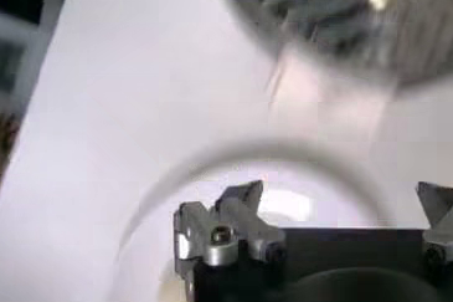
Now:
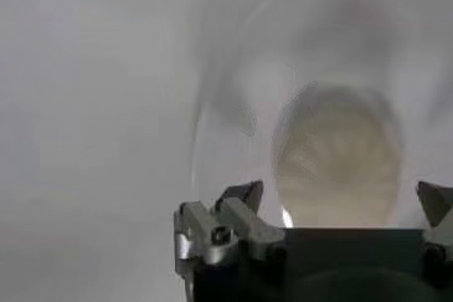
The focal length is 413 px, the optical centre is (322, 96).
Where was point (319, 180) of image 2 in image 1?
out of view
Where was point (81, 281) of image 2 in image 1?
out of view
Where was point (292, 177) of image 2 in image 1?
[167, 296]
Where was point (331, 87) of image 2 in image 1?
hidden
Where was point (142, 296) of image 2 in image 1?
out of view
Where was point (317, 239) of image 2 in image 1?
on the gripper
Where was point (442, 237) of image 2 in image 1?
on the gripper
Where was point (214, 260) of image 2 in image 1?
on the gripper
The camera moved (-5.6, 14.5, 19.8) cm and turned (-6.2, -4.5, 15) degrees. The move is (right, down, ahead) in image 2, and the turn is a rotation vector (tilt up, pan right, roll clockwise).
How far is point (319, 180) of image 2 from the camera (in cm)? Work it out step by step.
Match in image 1: out of view, so can't triangulate
Depth by eye ≈ 27.9 cm
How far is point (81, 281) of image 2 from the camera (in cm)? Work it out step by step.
Match in image 1: out of view, so can't triangulate
Depth by eye ≈ 27.1 cm
